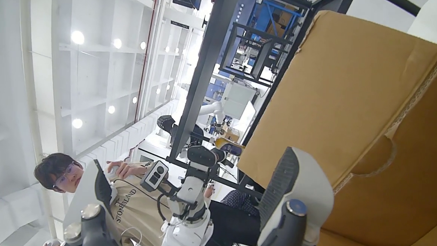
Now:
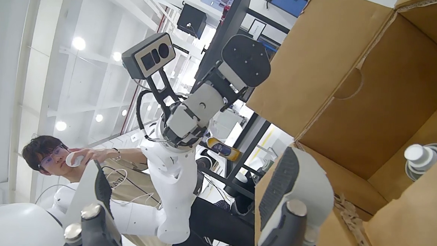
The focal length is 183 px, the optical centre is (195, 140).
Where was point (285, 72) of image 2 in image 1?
[291, 114]
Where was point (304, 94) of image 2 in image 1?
[320, 145]
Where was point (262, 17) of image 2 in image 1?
out of view
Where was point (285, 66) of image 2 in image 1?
[291, 105]
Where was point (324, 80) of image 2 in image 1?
[351, 128]
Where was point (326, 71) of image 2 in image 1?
[353, 116]
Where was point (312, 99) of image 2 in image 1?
[332, 153]
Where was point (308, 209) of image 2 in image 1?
on the gripper
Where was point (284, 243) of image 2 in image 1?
on the gripper
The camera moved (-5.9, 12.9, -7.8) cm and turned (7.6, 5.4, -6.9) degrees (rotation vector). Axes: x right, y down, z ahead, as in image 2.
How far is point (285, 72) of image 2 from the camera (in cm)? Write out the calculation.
Match in image 1: (291, 114)
Lens distortion: small
Corrected for the turn = (291, 114) rotated by (-7.6, -5.4, 6.9) degrees = (270, 149)
Disparity in y = 149 - 72 = 77 px
Pixels from centre = 149 - 140 = 9 px
Depth = (focal length × move down - pixels from centre × move ahead) / disparity = (183 × 12.9 - 9 × (-7.8)) / 77 = (2360.7 - (-70.2)) / 77 = 2430.9 / 77 = 31.6 cm
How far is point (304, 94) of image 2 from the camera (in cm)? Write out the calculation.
Match in image 1: (320, 145)
Lens distortion: too large to triangulate
Estimated depth ≈ 29.6 cm
